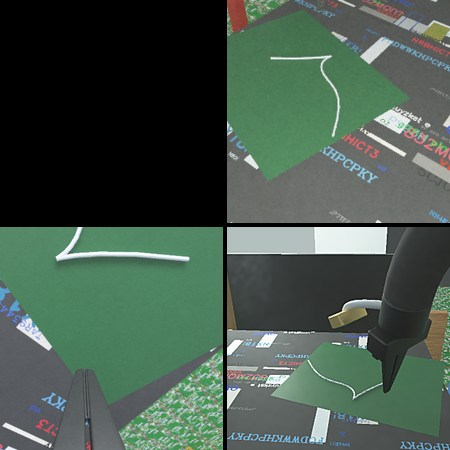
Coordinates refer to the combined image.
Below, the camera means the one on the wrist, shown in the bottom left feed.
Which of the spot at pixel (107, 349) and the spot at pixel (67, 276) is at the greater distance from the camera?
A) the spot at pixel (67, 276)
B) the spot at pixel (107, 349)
B)
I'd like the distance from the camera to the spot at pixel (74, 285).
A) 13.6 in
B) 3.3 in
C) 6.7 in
C)
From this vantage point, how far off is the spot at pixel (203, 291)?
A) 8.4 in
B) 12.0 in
A)
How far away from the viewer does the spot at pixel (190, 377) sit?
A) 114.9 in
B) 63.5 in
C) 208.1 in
B)
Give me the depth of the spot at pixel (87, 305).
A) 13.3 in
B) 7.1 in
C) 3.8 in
B)
